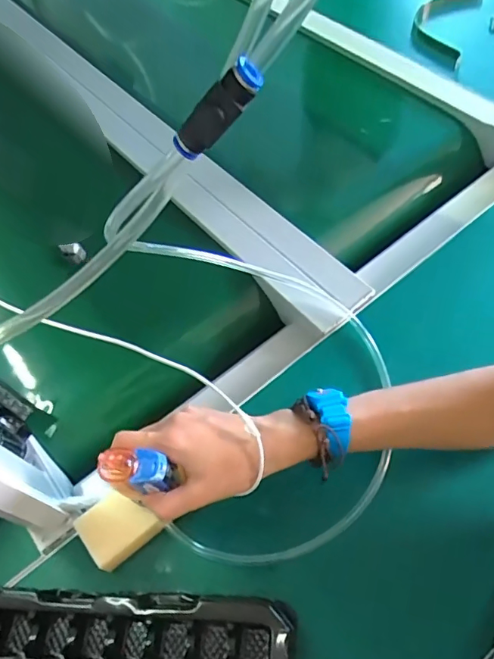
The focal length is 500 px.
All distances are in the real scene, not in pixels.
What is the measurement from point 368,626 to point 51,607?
0.257 m

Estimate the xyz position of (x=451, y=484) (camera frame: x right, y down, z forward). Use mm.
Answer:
(180, 137, 418)

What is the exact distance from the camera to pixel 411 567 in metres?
0.400

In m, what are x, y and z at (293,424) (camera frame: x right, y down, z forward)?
(0.038, 0.078, 0.395)

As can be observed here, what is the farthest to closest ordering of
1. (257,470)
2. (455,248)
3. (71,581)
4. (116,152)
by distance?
1. (116,152)
2. (455,248)
3. (71,581)
4. (257,470)

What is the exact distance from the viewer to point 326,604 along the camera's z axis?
15.39 inches

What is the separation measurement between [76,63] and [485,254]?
717 millimetres

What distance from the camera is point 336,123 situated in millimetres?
865

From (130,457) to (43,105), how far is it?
0.533 m

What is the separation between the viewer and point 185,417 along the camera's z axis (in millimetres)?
399

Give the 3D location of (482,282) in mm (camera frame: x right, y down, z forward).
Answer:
(295, -56, 615)

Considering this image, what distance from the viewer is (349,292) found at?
55.2 centimetres

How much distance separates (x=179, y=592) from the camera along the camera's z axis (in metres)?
0.407

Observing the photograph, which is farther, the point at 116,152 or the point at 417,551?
the point at 116,152

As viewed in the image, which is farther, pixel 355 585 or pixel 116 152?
pixel 116 152

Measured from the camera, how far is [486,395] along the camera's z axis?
0.388m

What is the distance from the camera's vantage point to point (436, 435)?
1.313 ft

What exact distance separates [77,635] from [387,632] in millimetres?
248

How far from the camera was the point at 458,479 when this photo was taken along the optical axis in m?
0.418

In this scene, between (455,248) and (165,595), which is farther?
(455,248)

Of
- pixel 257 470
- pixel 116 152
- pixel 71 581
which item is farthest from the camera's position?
pixel 116 152

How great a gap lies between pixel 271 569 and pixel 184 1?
1.254 m

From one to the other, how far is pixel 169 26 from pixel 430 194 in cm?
94.5
